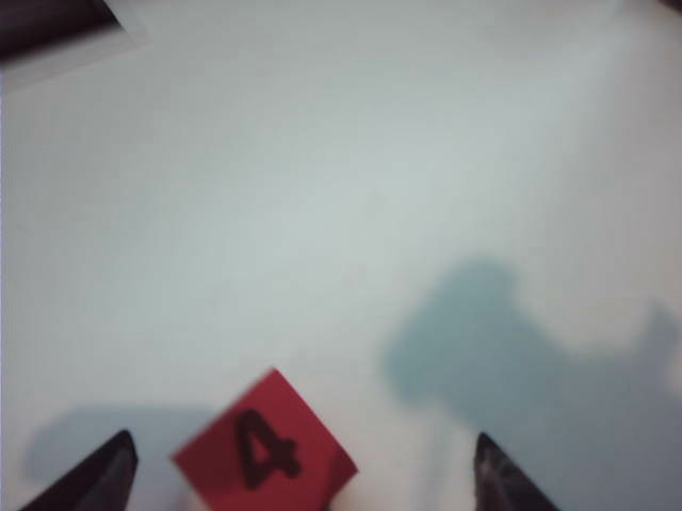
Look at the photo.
What's the z-distance of the spot at pixel (x=34, y=377) from the camera in inches? Answer: 8.9 inches.
Work out which of the spot at pixel (x=548, y=69) and the spot at pixel (x=407, y=333) is closer to the camera. Answer: The spot at pixel (x=407, y=333).
Where along the depth axis is the spot at pixel (x=522, y=125), counting from the camera in inches? Answer: 13.3 inches.
Along the viewing direction, how far away is the spot at pixel (x=660, y=454) in inches? Answer: 9.8 inches.
I want to know how far the spot at pixel (x=368, y=104) is from the camera. Use inches. Answer: 12.8 inches.
